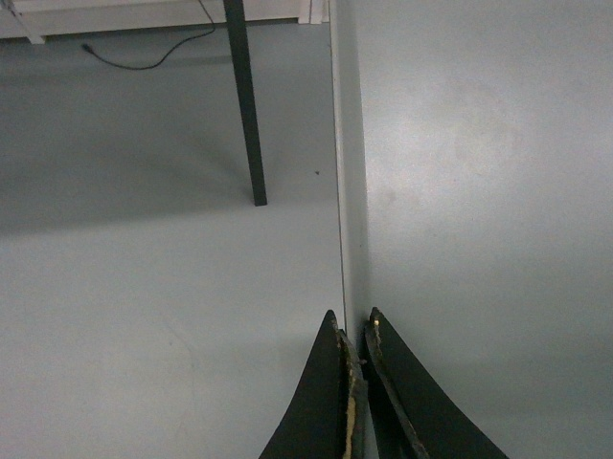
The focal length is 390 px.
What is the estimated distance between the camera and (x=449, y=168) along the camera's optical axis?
0.116 m

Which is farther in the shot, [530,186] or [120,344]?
[120,344]

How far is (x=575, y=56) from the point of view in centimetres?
12.4

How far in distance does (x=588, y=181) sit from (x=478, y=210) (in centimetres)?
3.6

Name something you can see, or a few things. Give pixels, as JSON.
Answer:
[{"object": "floor", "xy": [162, 288]}]

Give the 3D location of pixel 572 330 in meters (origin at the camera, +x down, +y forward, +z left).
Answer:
(0.026, 0.108, -0.071)

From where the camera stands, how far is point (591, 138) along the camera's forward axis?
4.71 inches

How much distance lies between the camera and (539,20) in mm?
127

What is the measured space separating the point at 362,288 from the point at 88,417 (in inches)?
37.98

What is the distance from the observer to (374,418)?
3.21 inches

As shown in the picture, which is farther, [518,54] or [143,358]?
[143,358]

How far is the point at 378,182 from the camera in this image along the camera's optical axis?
0.115m

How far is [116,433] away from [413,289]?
3.066 feet

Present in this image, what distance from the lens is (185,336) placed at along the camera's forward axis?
2.999 ft

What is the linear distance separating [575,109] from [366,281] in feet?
0.283

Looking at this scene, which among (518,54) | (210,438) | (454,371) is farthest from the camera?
(210,438)

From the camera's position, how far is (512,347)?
10.6 cm

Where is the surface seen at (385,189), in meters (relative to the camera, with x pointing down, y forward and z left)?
(-0.014, 0.114, -0.021)
